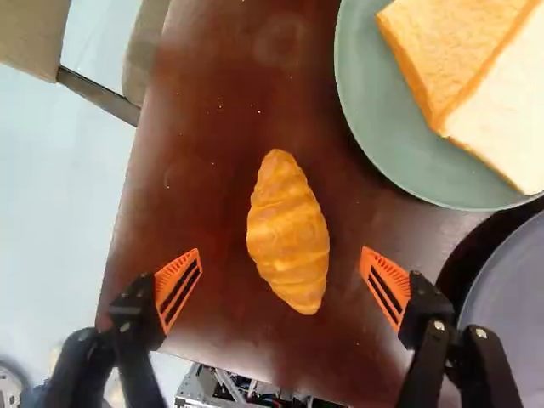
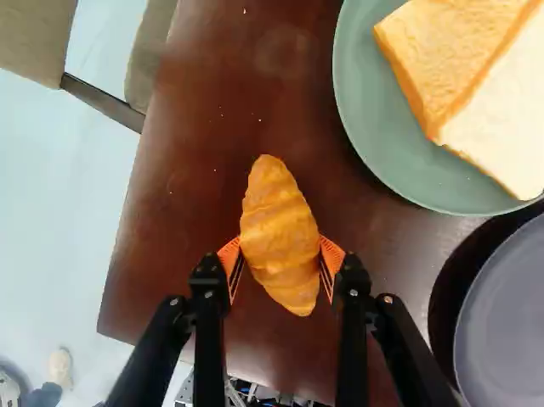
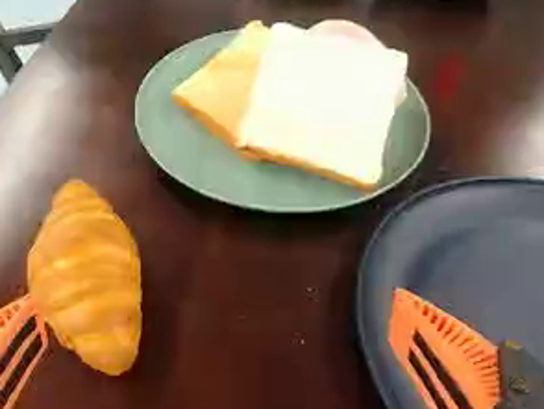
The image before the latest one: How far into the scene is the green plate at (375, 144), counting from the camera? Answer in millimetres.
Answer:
The estimated depth of the green plate at (375, 144) from the camera is 179 millimeters.
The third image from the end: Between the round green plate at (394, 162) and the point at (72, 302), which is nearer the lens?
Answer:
The point at (72, 302) and the round green plate at (394, 162) differ in depth, and the closer of them is the round green plate at (394, 162).
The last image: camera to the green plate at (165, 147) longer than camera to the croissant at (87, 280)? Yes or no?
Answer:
yes
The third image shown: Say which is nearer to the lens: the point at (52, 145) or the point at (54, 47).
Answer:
Of the point at (52, 145) and the point at (54, 47), the camera is closer to the point at (52, 145).
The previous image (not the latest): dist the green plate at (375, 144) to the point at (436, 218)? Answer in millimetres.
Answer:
The real-world distance between the green plate at (375, 144) and the point at (436, 218) is approximately 95 millimeters.
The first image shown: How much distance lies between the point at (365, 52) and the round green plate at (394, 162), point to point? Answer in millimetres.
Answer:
The vector from the point at (365, 52) to the round green plate at (394, 162) has a length of 94 millimeters.
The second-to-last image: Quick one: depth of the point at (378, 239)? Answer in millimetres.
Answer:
The point at (378, 239) is at a depth of 196 millimeters.
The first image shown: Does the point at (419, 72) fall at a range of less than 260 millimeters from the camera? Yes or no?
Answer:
yes
